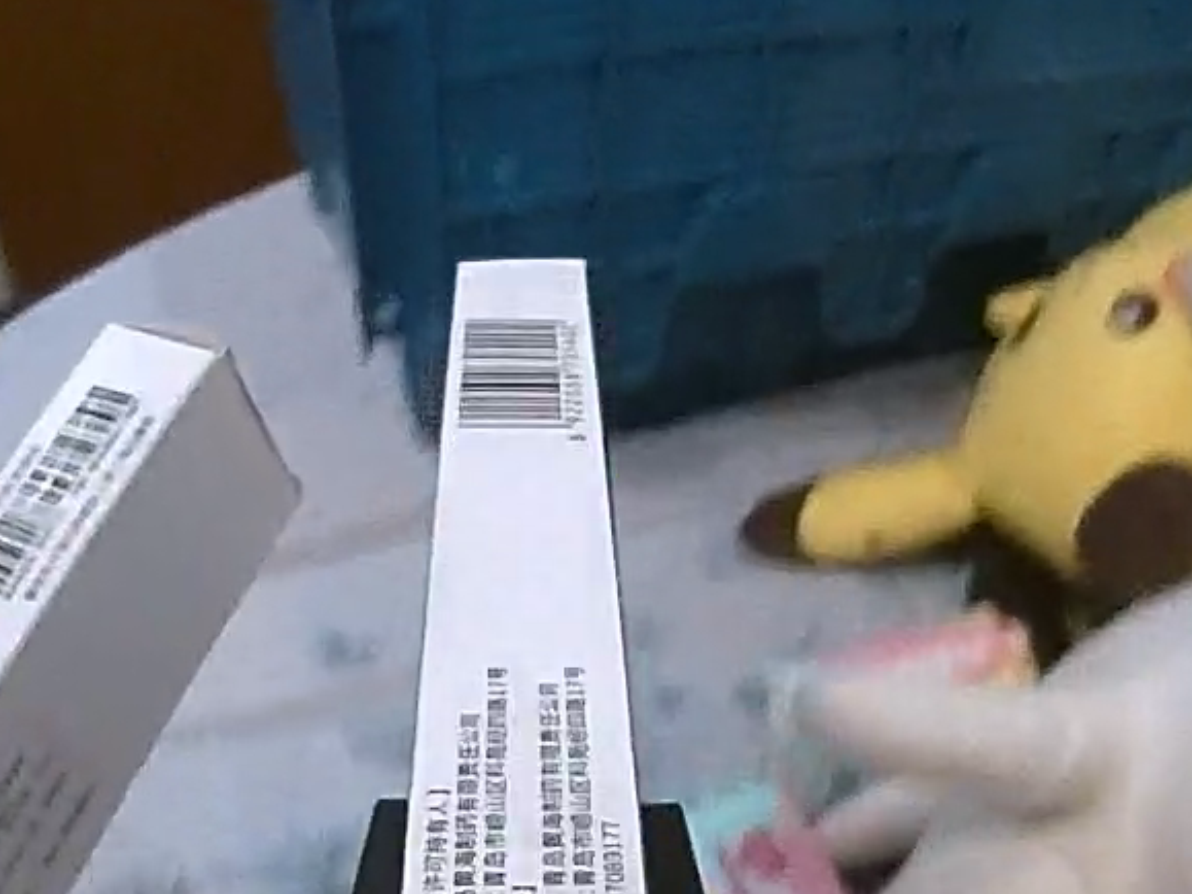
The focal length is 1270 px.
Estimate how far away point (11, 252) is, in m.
1.939
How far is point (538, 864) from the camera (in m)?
0.090
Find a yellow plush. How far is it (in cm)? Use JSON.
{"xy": [1153, 423], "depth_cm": 38.9}
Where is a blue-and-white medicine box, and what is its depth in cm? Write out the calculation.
Location: (526, 670)
Edge pixels: (406, 822), (643, 822)
Apparent size = 643 − 406 = 237 px
Actual size ≈ 1.8 cm
Distance = focal length × actual size ÷ apparent size = 1270 × 1.8 ÷ 237 = 9.6 cm
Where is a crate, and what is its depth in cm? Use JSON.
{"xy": [824, 31], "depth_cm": 40.7}
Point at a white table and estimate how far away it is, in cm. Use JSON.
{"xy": [309, 588], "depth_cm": 50.8}
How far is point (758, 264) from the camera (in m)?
0.464
